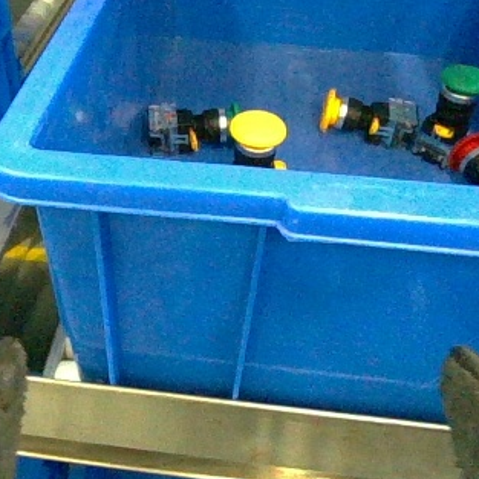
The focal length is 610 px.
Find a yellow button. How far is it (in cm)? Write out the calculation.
Position in the image: (257, 129)
Endpoints: (230, 130), (286, 130)
Size in the image = 286 - 230 = 56 px
Physical size ≈ 4.0 cm
Distance from the camera = focal length * physical size / size in the image = 610 * 4.0 / 56 = 43.6 cm
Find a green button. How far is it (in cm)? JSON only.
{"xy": [465, 80], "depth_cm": 49.5}
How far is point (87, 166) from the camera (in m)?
0.23
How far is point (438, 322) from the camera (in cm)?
25.8
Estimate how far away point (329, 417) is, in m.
0.31
